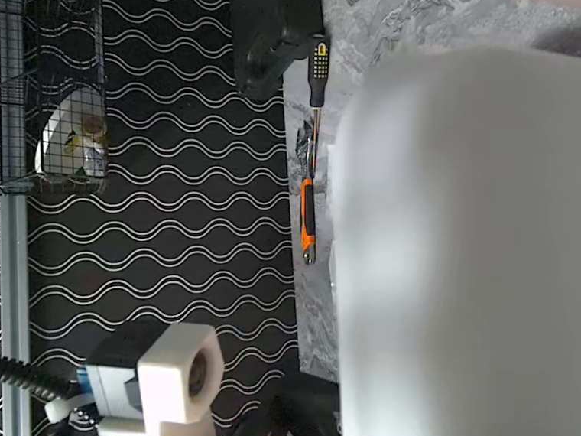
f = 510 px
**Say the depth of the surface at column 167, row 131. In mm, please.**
868 mm

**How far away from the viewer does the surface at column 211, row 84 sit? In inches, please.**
35.5 in

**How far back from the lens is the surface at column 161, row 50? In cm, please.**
87.7 cm

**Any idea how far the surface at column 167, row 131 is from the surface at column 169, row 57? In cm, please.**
11.6 cm

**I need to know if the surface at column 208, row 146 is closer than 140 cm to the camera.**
yes

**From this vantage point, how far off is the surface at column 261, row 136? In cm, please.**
92.3 cm

